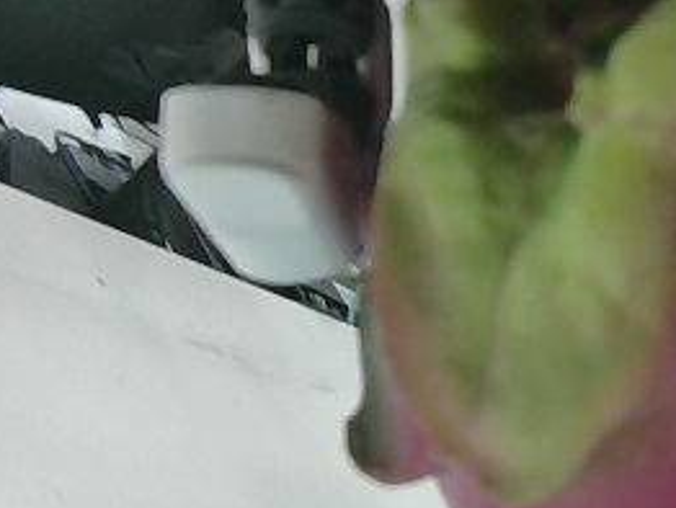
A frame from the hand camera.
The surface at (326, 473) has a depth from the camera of 98.2 cm.
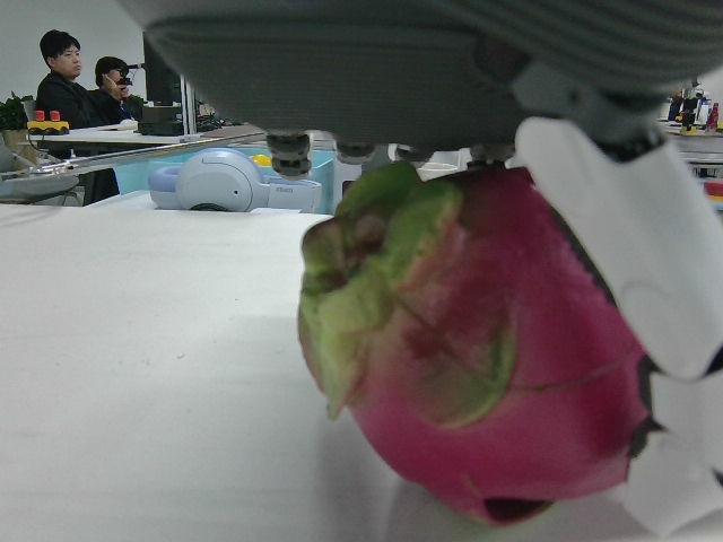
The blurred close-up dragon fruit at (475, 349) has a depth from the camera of 10.9 cm.
